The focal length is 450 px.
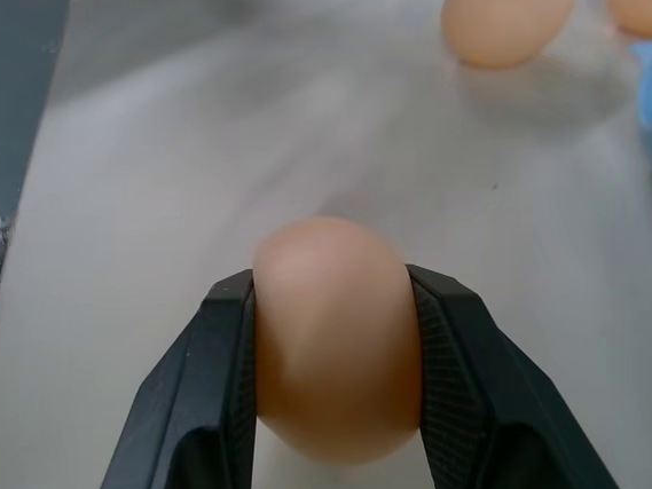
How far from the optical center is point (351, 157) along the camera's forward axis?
156 mm

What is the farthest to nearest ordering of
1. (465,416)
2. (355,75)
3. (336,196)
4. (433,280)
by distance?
(355,75) → (336,196) → (433,280) → (465,416)

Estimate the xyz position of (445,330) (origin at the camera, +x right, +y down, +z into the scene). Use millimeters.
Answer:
(18, 13, 70)

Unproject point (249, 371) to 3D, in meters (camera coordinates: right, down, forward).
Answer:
(-0.012, 0.020, 0.070)

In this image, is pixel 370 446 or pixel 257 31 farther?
pixel 257 31

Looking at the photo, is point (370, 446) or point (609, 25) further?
point (609, 25)

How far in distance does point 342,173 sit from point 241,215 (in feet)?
0.12

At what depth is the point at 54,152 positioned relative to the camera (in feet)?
0.55

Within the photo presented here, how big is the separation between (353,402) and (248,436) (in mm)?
18

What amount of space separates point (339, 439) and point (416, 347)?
0.02 meters

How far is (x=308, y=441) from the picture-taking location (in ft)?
0.25

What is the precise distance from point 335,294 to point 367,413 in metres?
0.02

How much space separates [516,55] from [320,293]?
0.15m

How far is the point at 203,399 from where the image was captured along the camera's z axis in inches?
2.36

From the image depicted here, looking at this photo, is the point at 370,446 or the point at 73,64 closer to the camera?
the point at 370,446

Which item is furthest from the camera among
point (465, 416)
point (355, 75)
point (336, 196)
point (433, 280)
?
point (355, 75)

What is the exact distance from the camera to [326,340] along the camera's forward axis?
0.07 metres

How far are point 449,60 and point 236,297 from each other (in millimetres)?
154

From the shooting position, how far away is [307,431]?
7.5cm

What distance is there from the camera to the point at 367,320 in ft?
0.25

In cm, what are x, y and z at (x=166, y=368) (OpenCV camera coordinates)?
(-2.3, 1.8, 6.4)

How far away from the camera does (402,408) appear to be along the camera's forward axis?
76 mm

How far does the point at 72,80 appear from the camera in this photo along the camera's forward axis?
0.631 feet
